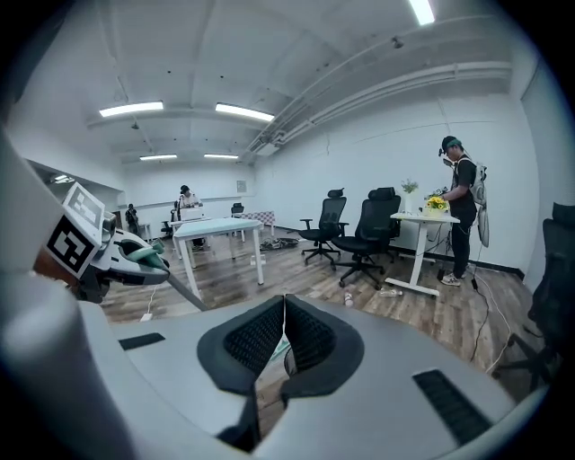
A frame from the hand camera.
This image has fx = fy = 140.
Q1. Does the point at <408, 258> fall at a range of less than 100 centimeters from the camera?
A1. No.

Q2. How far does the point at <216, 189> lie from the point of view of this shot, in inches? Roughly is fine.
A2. About 209 inches.

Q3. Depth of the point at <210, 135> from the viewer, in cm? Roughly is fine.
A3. About 357 centimeters.

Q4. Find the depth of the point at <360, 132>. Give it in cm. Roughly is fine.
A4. About 221 centimeters.

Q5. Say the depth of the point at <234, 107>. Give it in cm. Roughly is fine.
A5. About 193 centimeters.

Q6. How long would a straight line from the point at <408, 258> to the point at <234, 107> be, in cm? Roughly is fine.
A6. About 398 centimeters.

